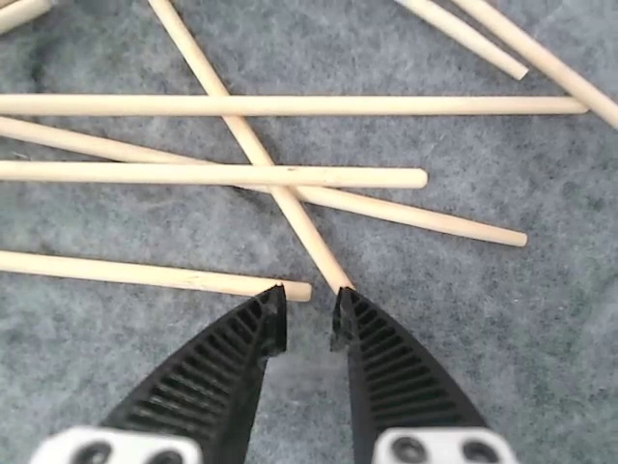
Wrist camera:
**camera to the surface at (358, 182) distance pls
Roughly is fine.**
13 cm

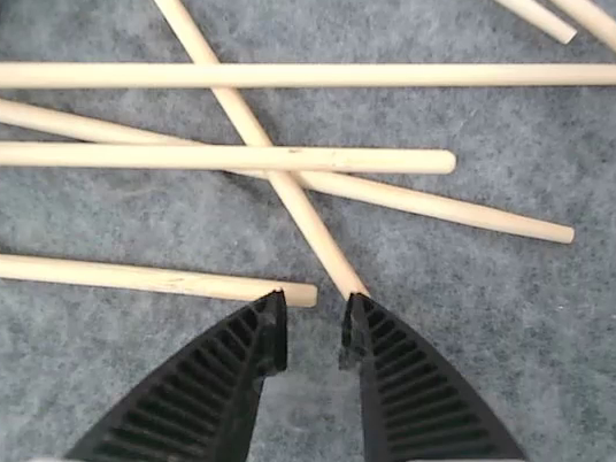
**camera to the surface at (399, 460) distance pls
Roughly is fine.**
8 cm

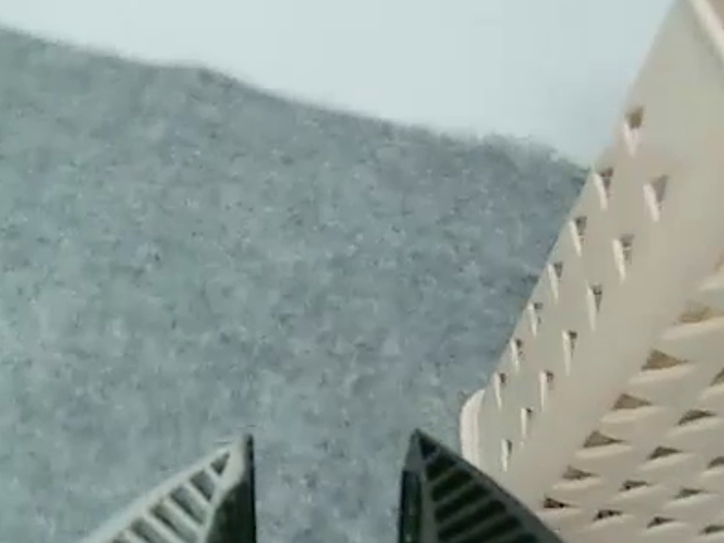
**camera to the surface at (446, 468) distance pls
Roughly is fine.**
12 cm

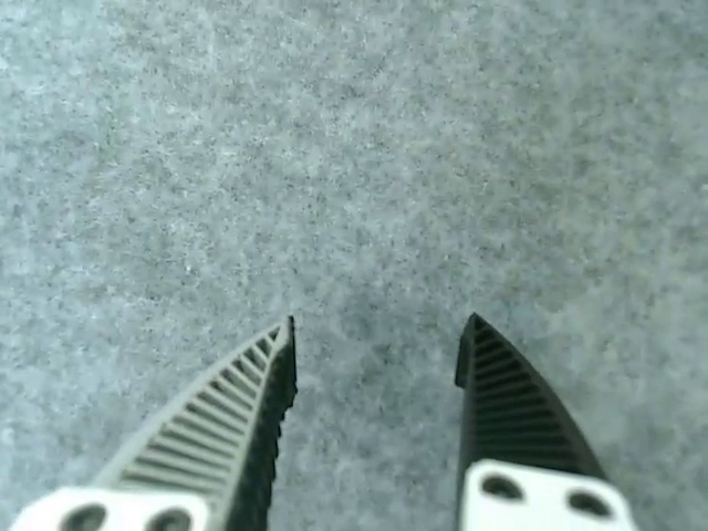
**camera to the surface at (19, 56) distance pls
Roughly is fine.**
16 cm

